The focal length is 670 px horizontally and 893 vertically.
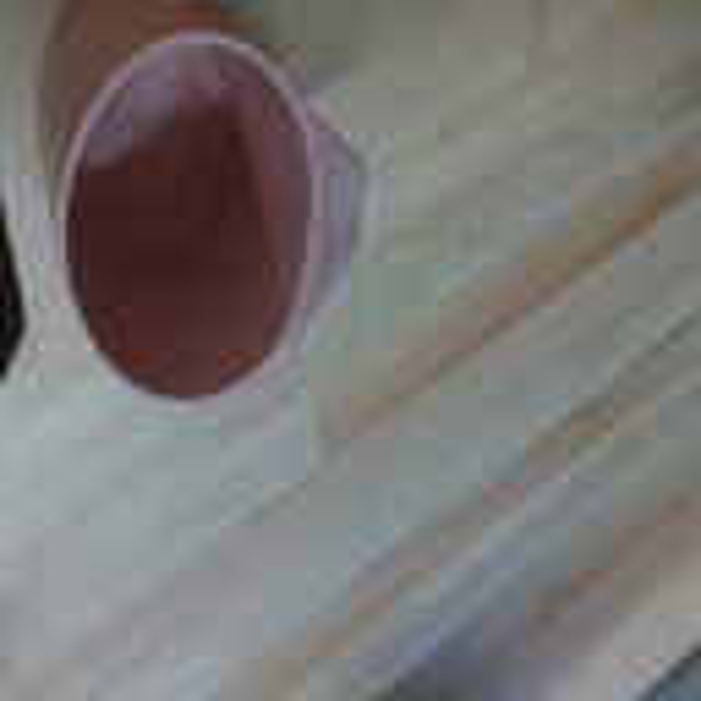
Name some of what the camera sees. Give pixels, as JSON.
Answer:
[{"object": "pink mug", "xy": [194, 221]}]

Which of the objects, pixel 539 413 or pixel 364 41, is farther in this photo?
pixel 539 413

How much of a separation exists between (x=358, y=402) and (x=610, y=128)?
17.8 cm

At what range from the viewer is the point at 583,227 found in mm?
388

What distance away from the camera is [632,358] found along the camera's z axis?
451mm

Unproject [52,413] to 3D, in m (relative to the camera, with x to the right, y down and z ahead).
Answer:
(-0.123, 0.020, 0.280)

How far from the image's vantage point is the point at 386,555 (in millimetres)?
402

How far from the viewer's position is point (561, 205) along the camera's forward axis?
0.375 metres

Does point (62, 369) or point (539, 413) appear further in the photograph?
point (539, 413)

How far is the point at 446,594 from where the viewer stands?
0.439 metres

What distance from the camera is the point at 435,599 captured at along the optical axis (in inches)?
17.14

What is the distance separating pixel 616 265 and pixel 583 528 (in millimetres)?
157

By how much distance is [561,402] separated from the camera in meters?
0.432

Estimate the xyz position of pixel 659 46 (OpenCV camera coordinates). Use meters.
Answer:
(0.167, -0.123, 0.370)

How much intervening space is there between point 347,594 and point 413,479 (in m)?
0.063

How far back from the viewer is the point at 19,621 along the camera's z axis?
0.303 metres

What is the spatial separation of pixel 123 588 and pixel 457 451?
192 mm
